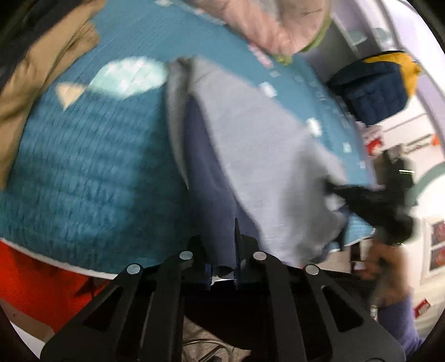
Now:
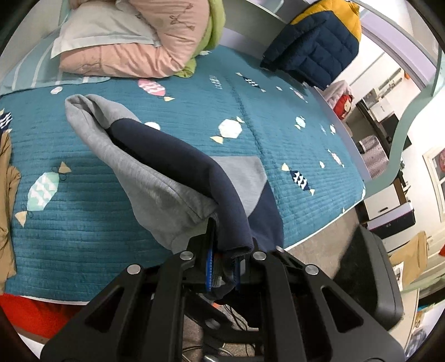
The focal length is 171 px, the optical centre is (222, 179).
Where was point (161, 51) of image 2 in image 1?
[282, 30]
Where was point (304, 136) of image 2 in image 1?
[347, 161]
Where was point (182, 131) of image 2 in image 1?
[290, 108]
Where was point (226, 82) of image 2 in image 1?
[307, 85]
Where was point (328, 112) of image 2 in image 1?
[362, 148]
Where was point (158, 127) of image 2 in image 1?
[274, 93]
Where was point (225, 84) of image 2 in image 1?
[308, 87]
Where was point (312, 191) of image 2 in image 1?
hidden
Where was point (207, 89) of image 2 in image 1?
[297, 83]
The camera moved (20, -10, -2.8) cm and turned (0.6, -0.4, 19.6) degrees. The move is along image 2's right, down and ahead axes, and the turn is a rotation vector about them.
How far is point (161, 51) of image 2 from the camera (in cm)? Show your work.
Match in image 1: (282, 30)
Lens distortion: too large to triangulate
Depth by eye ≈ 37.0 cm
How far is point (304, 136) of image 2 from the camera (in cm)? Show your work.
Match in image 1: (347, 161)
Lens distortion: too large to triangulate
Depth by eye ≈ 70.7 cm
